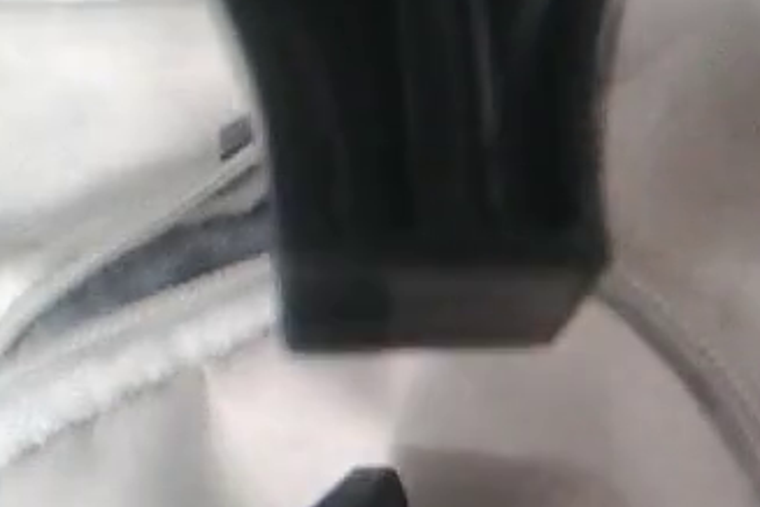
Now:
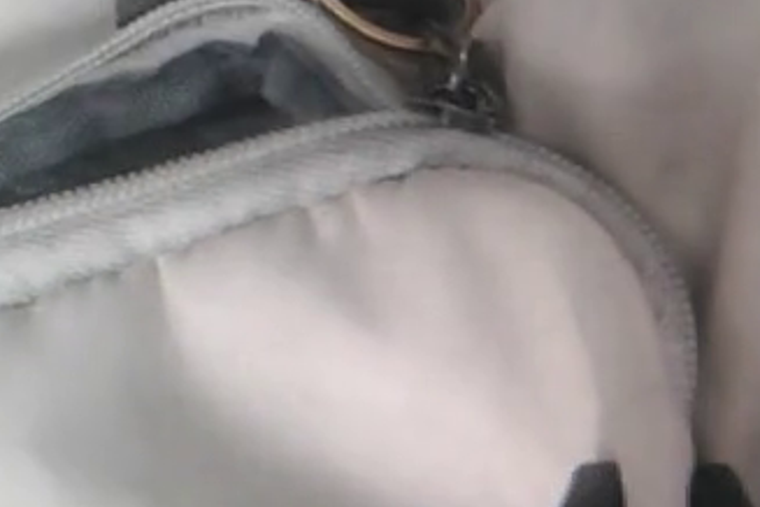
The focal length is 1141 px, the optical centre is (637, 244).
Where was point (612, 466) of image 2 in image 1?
moved
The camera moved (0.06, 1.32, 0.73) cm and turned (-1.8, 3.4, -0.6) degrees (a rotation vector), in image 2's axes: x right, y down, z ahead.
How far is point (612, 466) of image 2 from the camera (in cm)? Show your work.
Same point in image 1: it moved, so can't triangulate
Estimated depth ≈ 11.5 cm
